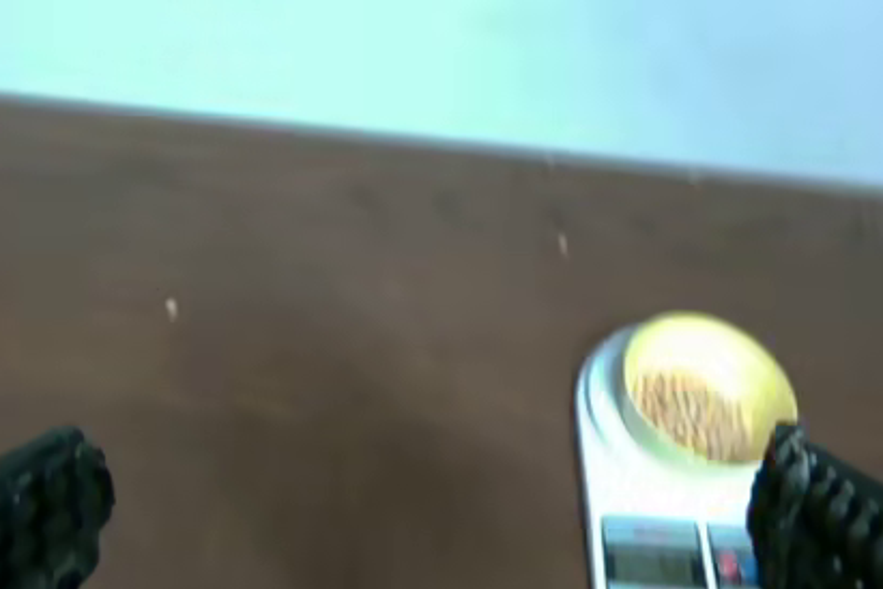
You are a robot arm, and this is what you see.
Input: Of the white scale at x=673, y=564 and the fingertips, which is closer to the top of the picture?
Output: the fingertips
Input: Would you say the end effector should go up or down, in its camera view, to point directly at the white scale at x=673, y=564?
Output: down
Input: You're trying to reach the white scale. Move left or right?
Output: right
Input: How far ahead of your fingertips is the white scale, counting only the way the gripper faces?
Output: 23.7 cm
